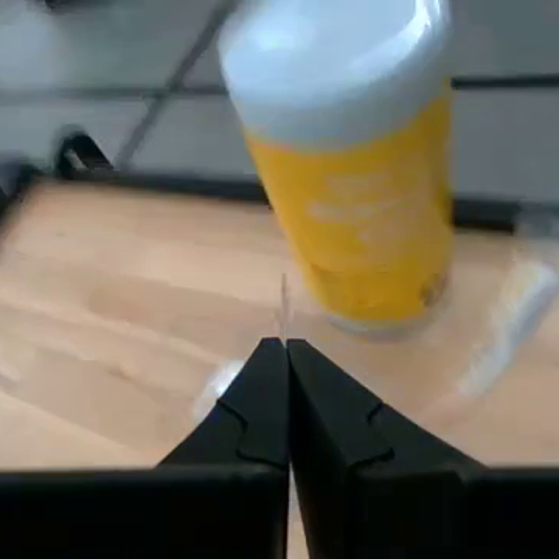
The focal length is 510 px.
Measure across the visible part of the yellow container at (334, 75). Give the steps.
Actual span ≈ 9.8 cm
Edges: (256, 165), (447, 164)
Span in the image = √((447 − 256)² + (165 − 164)²) = 191 px
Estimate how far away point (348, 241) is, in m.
0.282
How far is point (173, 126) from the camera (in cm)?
213.7
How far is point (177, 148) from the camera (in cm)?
203.9
